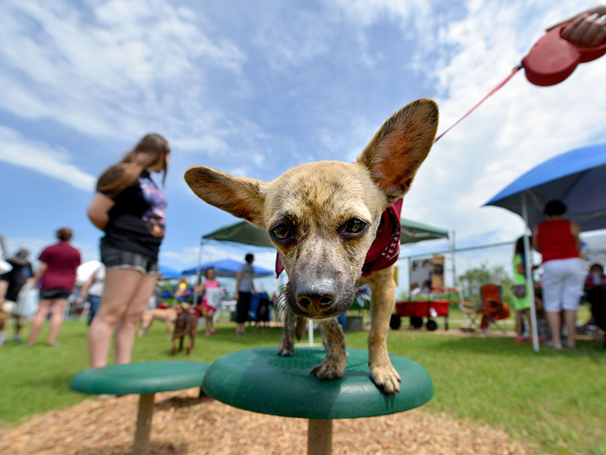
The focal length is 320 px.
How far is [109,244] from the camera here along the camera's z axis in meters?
3.02

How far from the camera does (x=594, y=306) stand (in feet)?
16.6

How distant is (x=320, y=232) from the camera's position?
4.23 ft

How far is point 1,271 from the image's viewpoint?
3530mm

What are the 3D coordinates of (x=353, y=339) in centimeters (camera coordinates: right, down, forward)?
(115, 244, 679)

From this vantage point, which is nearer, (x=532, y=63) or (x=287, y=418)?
(x=532, y=63)

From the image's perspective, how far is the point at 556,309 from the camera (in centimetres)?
490

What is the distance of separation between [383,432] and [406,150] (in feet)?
7.65

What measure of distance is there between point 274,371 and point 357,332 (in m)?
8.13

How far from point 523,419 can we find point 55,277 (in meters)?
7.63

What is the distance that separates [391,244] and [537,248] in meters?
5.58

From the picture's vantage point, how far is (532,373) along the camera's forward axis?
360cm

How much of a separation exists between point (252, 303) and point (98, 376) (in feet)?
24.3

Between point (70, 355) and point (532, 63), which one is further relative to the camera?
point (70, 355)

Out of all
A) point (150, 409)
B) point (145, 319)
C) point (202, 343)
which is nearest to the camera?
point (150, 409)

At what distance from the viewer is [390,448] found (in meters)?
2.29

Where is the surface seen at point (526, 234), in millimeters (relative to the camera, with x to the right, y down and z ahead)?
(4146, 123, 5420)

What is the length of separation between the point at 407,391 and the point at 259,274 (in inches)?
525

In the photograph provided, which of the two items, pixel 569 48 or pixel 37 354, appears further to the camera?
pixel 37 354

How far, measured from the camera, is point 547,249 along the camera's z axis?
4.95 meters

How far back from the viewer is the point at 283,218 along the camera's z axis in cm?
134

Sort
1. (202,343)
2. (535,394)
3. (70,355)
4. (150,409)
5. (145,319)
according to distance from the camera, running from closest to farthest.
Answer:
1. (150,409)
2. (535,394)
3. (70,355)
4. (202,343)
5. (145,319)

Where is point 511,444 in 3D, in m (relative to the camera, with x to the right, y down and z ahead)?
(1.53, 1.58, 2.15)
